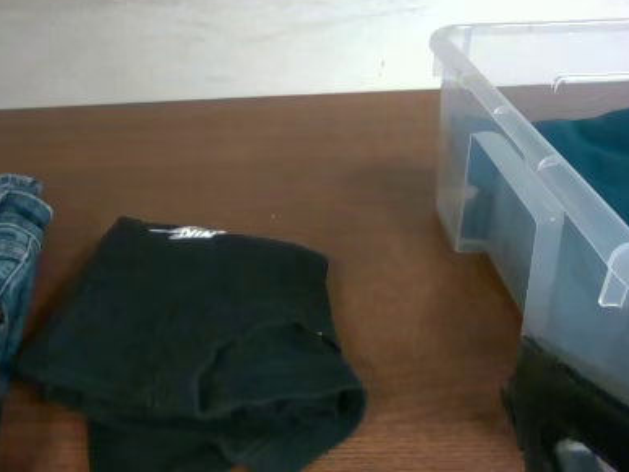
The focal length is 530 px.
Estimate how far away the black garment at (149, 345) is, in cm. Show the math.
True size: about 17.3 cm
Edges: (23, 345), (340, 345)
Size in the image = 340 - 23 = 317 px
Depth = focal length * true size / size in the image = 530 * 17.3 / 317 = 28.9 cm
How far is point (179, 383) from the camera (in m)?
0.253
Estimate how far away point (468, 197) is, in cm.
35.3
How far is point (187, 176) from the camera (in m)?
0.489
